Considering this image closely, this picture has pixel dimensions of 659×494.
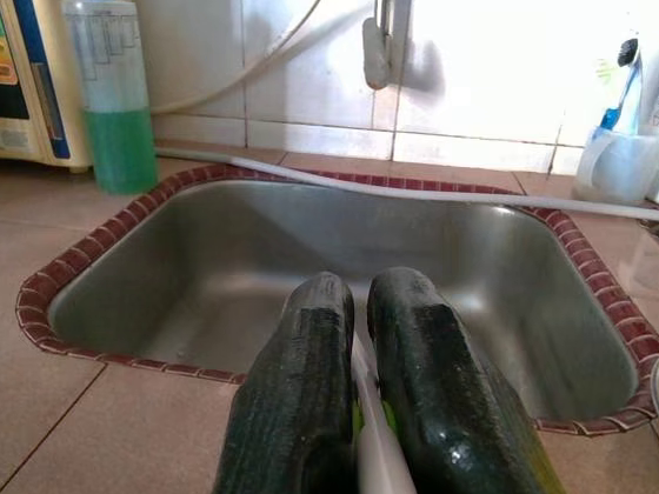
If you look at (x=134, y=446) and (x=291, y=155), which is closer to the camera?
(x=134, y=446)

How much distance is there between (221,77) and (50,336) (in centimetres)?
41.6

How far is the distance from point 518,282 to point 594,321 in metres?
0.152

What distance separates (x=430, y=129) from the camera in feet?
1.949

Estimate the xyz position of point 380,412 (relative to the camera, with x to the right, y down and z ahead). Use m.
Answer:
(0.007, 0.024, 0.068)

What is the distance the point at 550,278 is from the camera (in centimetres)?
45.6

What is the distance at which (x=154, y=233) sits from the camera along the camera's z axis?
47.7 cm

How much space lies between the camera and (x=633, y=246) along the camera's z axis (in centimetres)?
43.0

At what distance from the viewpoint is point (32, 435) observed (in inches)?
8.63

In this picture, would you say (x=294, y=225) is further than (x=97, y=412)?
Yes

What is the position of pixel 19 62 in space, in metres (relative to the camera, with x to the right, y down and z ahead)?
(-0.289, -0.172, 0.435)

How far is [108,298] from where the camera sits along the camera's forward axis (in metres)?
0.400

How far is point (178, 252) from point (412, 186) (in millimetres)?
275

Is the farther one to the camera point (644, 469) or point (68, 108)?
point (68, 108)

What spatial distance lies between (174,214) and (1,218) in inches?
6.24

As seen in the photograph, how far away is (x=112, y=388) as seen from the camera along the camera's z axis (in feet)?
0.809

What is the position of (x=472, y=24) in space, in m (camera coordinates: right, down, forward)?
(0.161, -0.251, 0.535)

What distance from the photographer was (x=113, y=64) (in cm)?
42.0

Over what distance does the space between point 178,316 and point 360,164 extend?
0.938ft

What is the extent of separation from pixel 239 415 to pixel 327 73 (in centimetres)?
57.0

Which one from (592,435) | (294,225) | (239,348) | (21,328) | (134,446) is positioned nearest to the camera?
(134,446)

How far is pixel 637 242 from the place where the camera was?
437 mm

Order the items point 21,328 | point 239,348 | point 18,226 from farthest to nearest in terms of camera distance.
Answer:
point 239,348 > point 18,226 > point 21,328
